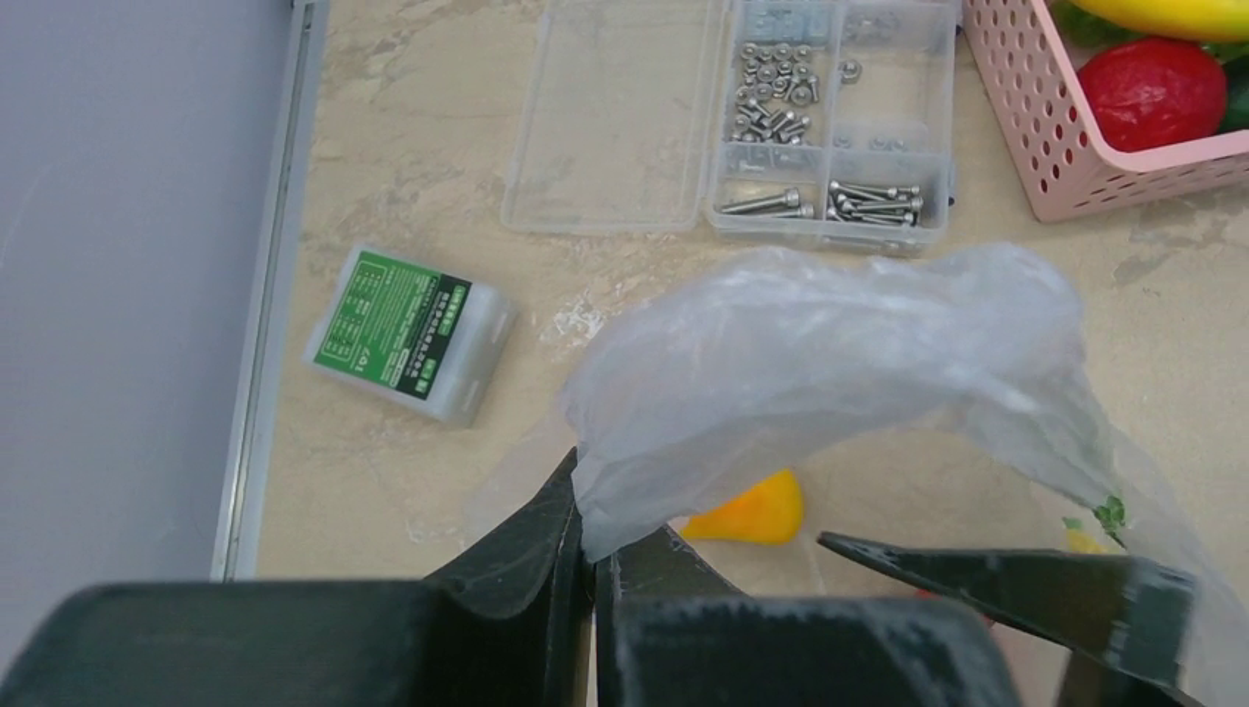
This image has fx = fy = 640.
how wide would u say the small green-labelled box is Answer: ~10.7 centimetres
